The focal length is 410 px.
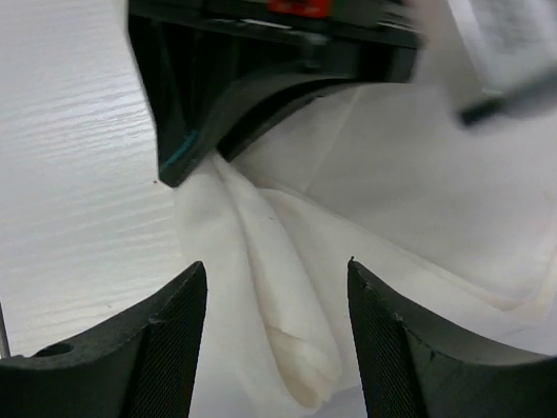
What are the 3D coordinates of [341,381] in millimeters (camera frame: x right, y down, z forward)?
(35, 96, 225)

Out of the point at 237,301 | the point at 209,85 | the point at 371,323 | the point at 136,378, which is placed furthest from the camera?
the point at 237,301

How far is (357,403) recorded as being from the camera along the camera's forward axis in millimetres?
225

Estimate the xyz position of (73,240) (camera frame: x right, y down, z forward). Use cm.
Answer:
(-11.0, 1.7, 22.0)

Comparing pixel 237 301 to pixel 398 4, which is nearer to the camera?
pixel 398 4

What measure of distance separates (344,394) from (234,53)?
0.184 meters

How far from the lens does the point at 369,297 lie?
11.7 centimetres

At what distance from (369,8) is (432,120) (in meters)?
0.131

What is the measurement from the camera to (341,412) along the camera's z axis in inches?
8.81

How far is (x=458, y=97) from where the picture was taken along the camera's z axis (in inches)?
9.40

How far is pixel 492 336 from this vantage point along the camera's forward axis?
232 millimetres

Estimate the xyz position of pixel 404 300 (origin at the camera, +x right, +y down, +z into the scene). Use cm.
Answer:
(3.4, 2.5, 11.0)

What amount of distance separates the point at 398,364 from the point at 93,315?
18.2cm

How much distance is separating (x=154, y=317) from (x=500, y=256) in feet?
0.687

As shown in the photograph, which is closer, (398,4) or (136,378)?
(136,378)

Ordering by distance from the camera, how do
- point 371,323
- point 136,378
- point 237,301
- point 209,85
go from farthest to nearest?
point 237,301
point 209,85
point 371,323
point 136,378

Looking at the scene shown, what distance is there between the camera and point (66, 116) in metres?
0.224

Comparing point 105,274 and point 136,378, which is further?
point 105,274

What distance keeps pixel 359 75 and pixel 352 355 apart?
0.506 ft

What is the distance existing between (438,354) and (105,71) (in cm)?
22.2

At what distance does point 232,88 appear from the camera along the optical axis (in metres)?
0.146

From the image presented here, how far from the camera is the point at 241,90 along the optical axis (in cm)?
14.5

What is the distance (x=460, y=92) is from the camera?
239 millimetres
